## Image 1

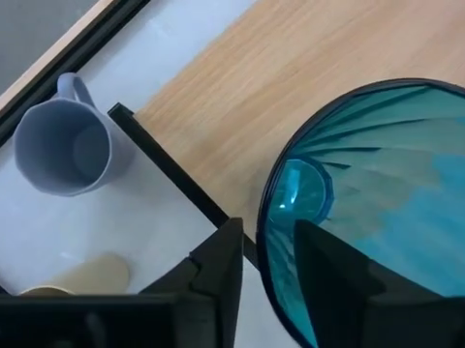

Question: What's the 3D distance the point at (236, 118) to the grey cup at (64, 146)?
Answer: 0.222 m

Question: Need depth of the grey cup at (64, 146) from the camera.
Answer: 0.364 m

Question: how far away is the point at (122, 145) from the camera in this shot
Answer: 0.332 m

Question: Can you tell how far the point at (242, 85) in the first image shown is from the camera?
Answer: 0.263 m

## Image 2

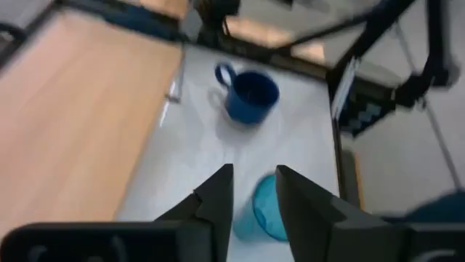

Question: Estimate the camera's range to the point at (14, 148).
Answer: 0.277 m

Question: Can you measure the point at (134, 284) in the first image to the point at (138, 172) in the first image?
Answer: 0.143 m

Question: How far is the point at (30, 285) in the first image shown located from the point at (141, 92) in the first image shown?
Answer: 0.281 m

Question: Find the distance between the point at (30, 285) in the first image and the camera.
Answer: 0.396 m

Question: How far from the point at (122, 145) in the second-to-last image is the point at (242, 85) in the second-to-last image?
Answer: 0.148 m

